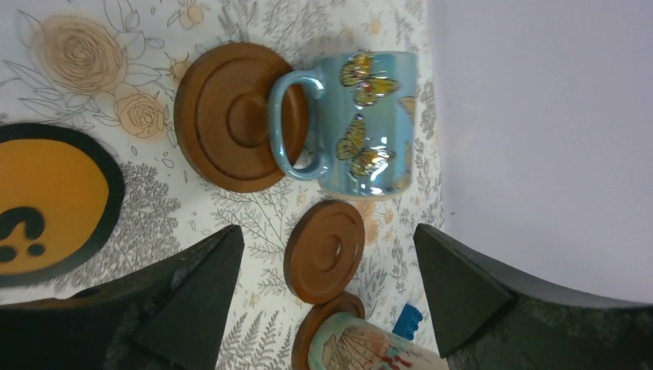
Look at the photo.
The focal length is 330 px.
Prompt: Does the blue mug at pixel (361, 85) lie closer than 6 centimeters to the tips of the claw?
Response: nope

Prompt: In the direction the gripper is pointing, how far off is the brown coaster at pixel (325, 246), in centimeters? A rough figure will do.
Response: 9 centimeters

